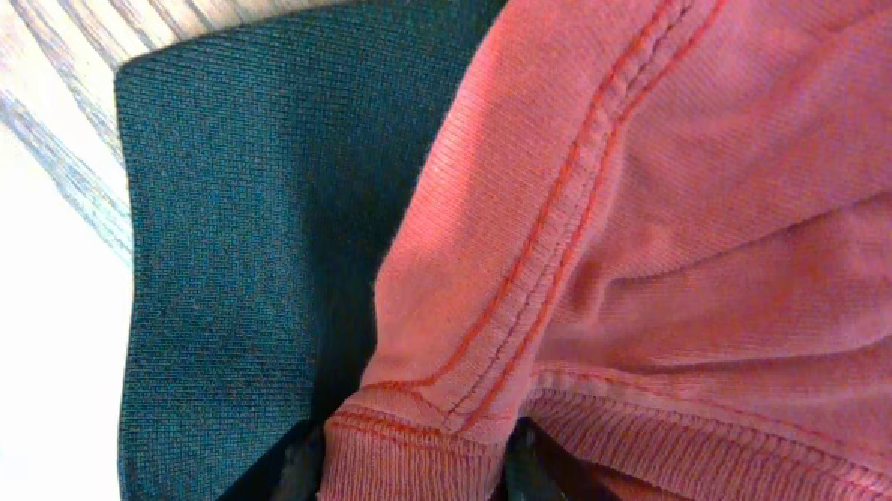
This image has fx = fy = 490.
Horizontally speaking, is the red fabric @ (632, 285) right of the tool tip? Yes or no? Yes
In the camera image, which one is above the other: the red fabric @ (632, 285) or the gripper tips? The red fabric @ (632, 285)
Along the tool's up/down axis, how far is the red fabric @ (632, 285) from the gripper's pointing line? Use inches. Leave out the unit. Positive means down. -1.3
